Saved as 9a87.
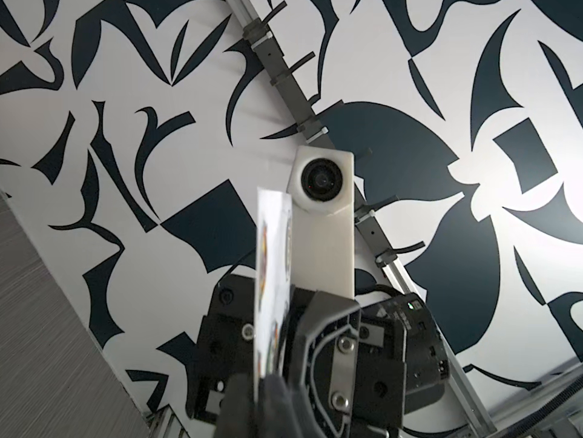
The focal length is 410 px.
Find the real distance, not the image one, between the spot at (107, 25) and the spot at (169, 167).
23.4 centimetres
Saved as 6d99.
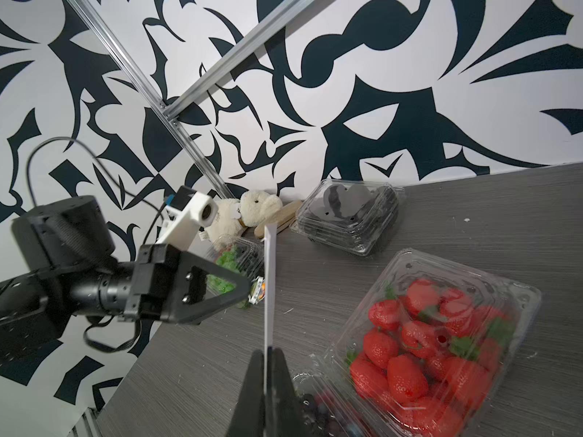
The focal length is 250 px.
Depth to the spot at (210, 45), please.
56.5 centimetres
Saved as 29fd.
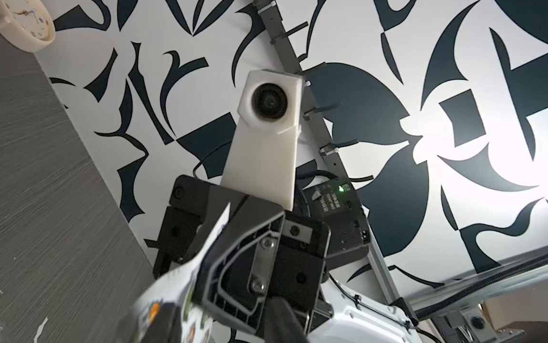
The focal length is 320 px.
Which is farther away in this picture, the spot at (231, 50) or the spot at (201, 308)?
The spot at (231, 50)
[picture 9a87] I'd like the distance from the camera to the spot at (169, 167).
64.1 centimetres
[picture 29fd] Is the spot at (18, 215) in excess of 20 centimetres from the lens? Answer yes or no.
Yes
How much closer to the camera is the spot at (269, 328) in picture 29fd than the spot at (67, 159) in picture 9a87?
54.2 centimetres
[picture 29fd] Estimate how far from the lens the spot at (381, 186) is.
72.6 centimetres
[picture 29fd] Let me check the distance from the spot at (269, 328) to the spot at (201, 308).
4.9 centimetres
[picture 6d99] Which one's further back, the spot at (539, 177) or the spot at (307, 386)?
The spot at (539, 177)
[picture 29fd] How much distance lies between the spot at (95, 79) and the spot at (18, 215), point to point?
33.8 centimetres
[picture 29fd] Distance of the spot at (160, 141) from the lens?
68.5 centimetres
